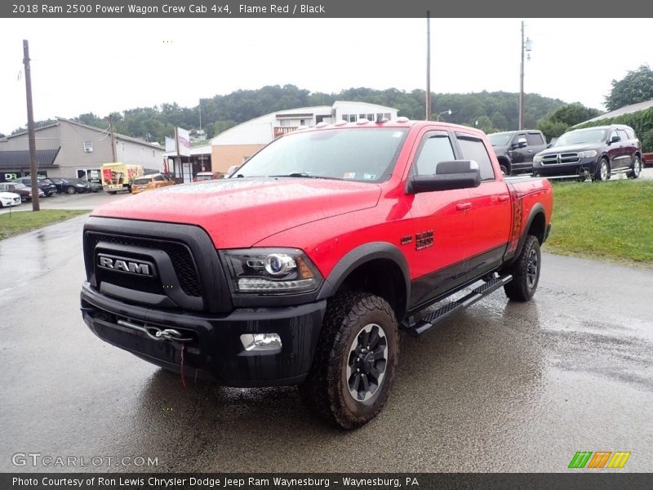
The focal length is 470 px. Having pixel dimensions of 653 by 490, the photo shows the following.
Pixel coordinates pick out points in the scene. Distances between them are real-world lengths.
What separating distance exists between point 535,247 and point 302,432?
4047 mm

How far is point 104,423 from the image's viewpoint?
3.15m

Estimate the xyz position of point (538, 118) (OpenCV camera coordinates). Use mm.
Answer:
(30750, -18308, 68688)

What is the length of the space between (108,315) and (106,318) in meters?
0.04

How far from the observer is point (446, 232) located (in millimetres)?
3770

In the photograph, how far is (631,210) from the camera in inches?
423

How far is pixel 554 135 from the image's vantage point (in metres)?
51.9

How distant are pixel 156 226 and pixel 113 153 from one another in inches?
2136

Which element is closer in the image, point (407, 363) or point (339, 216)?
point (339, 216)

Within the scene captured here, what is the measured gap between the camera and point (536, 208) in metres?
5.60

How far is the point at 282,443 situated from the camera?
9.41 ft

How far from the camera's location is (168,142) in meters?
50.4

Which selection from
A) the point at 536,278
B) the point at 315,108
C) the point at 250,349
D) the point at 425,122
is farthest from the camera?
the point at 315,108

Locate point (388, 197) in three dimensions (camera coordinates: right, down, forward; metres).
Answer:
(0.42, -0.33, 3.25)

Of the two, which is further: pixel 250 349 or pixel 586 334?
pixel 586 334

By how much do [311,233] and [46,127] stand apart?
200ft

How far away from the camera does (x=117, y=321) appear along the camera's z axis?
9.60 feet

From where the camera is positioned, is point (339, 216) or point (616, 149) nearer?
point (339, 216)

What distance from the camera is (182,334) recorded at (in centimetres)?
255

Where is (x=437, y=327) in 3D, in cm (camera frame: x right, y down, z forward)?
(117, 86, 497)

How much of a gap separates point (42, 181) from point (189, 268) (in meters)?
45.9

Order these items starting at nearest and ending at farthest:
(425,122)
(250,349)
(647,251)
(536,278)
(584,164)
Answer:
(250,349) → (425,122) → (536,278) → (647,251) → (584,164)

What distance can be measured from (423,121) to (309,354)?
2.48m
